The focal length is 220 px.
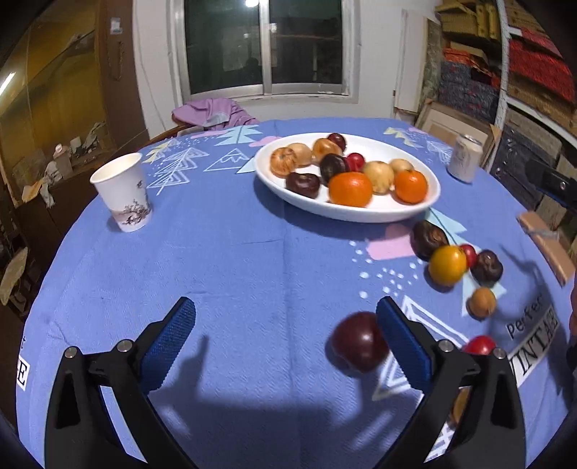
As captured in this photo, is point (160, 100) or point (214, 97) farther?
point (214, 97)

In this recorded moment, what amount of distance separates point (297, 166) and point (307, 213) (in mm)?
79

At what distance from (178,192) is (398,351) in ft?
1.069

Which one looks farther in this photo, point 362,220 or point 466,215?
point 466,215

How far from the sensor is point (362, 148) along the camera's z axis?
14.20 inches

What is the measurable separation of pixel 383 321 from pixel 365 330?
16mm

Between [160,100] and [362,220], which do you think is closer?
[362,220]

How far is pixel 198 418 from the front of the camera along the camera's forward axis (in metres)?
0.098

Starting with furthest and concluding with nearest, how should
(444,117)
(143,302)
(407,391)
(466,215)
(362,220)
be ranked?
(444,117)
(466,215)
(362,220)
(143,302)
(407,391)

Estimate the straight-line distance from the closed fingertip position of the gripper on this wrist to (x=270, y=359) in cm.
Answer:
4.8

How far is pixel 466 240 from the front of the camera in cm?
21.0

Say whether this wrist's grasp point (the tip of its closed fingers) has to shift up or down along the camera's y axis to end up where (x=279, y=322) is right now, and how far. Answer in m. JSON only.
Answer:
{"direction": "down", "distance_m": 0.027}

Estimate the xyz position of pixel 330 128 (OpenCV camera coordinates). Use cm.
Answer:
(11.1, -27.0, 49.2)

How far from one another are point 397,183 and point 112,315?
1.106 ft

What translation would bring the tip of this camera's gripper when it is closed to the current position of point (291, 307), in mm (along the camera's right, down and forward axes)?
(5, 19, 33)

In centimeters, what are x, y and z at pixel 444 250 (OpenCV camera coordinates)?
(14.1, 1.1, 16.0)

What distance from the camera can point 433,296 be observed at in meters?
0.161

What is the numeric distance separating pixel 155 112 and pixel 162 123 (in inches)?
3.40

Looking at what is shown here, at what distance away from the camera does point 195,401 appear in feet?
0.351

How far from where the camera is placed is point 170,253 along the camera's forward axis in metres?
0.207

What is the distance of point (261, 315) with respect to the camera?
158mm

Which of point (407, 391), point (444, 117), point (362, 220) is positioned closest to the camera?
point (407, 391)

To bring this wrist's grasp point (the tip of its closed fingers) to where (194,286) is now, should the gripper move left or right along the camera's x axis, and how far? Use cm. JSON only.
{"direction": "left", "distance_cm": 7.8}

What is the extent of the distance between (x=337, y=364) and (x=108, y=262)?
0.826 ft

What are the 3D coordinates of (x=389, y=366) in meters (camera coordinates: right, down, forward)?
(0.072, 0.089, 0.123)

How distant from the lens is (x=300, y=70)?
1.156m

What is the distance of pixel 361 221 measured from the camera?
0.676ft
